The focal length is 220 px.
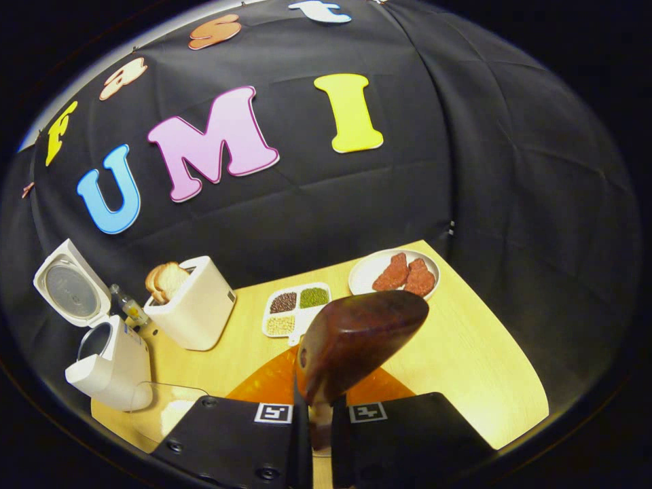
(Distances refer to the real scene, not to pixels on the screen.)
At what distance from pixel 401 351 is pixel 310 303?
0.237 metres

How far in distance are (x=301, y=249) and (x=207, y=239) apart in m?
0.312

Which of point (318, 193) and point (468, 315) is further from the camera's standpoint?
point (318, 193)

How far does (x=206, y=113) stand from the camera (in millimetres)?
451

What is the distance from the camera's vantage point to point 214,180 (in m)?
0.555

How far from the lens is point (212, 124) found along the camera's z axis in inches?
18.65

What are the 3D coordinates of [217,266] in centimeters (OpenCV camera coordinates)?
(-36.8, 8.4, 67.2)

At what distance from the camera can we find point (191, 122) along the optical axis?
45.3 cm

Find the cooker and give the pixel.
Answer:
[109, 360]

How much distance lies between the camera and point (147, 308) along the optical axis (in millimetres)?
334

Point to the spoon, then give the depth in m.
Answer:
[358,336], 0.053 m

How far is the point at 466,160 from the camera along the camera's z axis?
57.9 centimetres

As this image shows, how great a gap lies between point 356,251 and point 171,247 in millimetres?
648

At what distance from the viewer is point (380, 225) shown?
0.720 m

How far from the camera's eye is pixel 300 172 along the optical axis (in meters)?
0.593

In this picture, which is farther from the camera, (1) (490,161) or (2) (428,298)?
(1) (490,161)

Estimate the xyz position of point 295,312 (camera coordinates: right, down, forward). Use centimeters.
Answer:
(-6.6, 17.0, 45.8)

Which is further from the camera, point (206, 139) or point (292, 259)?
point (292, 259)

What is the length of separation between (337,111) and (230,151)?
1.100ft
